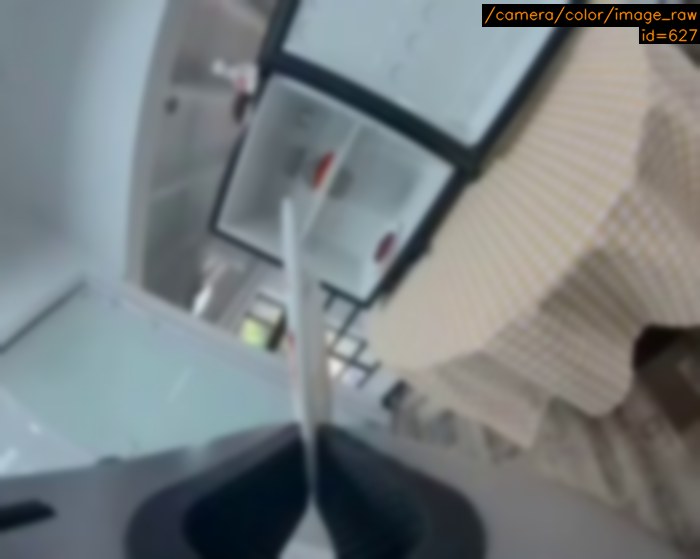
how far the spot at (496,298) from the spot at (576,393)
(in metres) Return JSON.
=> {"result_m": 0.196}
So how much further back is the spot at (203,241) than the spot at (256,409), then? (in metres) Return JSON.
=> {"result_m": 2.152}
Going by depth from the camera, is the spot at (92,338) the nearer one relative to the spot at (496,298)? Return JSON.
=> {"result": false}
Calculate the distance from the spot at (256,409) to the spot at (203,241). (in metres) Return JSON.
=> {"result_m": 2.943}
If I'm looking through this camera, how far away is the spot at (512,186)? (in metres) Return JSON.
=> {"result_m": 0.445}
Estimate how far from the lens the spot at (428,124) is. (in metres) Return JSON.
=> {"result_m": 0.493}
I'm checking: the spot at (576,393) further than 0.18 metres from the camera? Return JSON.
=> {"result": true}
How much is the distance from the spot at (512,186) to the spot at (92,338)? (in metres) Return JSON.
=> {"result_m": 2.061}
